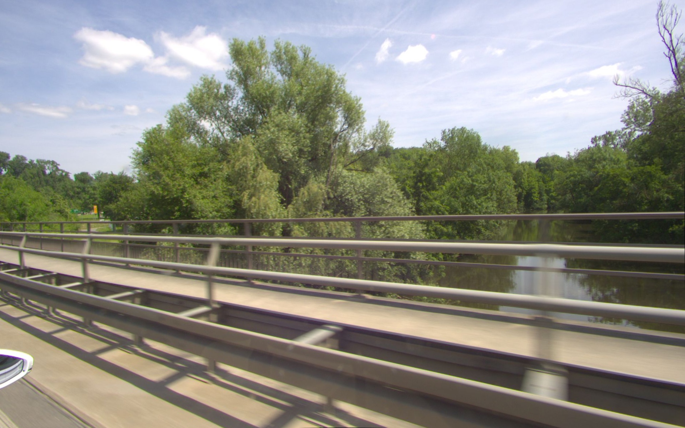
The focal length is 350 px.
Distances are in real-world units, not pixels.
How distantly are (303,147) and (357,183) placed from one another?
433cm

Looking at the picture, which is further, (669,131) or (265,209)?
(669,131)

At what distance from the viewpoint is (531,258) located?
1.87m

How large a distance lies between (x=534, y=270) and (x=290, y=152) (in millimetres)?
14208

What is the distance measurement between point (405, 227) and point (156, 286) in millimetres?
15971

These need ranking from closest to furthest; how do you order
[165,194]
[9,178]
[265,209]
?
[265,209] → [165,194] → [9,178]

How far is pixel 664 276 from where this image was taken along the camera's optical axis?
346 centimetres

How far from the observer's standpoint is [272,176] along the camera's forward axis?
15627 millimetres

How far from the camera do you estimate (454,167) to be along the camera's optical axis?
6296cm

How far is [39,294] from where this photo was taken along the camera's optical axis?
458 centimetres

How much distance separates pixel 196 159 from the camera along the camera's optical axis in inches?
680

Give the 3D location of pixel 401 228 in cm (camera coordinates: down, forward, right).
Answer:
(44, 2012, 335)

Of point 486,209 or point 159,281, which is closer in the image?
point 159,281

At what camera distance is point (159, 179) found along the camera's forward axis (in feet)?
55.7

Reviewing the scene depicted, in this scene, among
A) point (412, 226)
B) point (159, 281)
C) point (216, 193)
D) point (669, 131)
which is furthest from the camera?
point (669, 131)

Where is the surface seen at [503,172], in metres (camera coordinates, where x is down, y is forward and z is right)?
(-10.26, 78.33, 36.03)

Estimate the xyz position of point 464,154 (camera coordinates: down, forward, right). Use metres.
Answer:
(-10.54, 57.93, 20.06)

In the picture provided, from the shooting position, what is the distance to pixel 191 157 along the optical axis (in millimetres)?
17477

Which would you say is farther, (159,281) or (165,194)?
(165,194)

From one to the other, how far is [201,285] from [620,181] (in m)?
63.1

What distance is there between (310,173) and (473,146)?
43.4m

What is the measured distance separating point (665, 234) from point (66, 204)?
9882 cm

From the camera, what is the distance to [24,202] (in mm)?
38670
